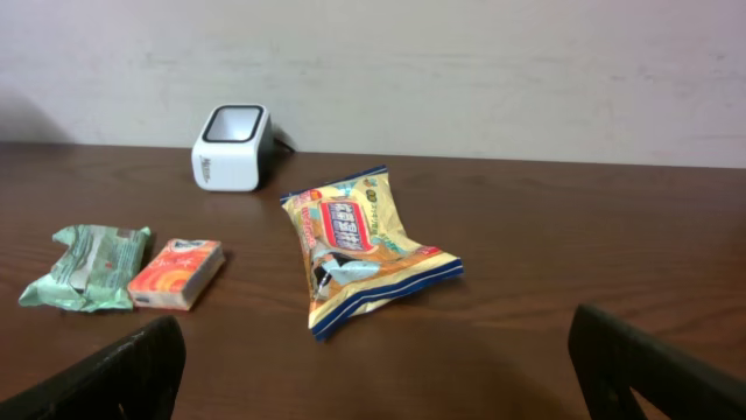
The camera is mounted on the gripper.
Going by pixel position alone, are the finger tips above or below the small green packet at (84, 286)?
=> below
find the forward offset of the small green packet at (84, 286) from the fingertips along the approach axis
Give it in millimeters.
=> 180
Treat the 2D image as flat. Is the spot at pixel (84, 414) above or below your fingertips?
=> below
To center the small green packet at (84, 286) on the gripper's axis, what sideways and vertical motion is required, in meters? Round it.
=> 0.24 left, then 0.12 down
